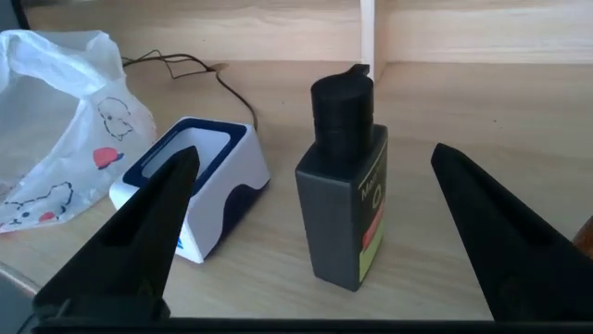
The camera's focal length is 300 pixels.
How far away does the surface at (362, 170) sit from the point where this was shot?
A: 5.5 centimetres
B: 16.2 centimetres
C: 9.4 centimetres
B
Please estimate how far the surface at (538, 255) lies from the surface at (362, 170).
A: 17.4 centimetres
B: 9.5 centimetres
B
I'd like to know which is nearer the camera: the surface at (65, 167) or the surface at (353, 228).
A: the surface at (65, 167)
B: the surface at (353, 228)
B
Tell me which of the surface at (515, 142) and the surface at (574, 227) sits nearer to the lens.
A: the surface at (574, 227)
B: the surface at (515, 142)
A
Need depth of the surface at (151, 63) from the camera.
A: 71.3 centimetres
B: 34.3 centimetres
A
Q: distance between the surface at (151, 63) and the surface at (353, 228)?
A: 137.4 centimetres
B: 19.5 centimetres
C: 71.7 centimetres
D: 37.4 centimetres
C
Find the distance between the surface at (538, 255) and the camera.
A: 3.0 centimetres
B: 4.7 centimetres
C: 2.0 centimetres
D: 7.2 centimetres
D
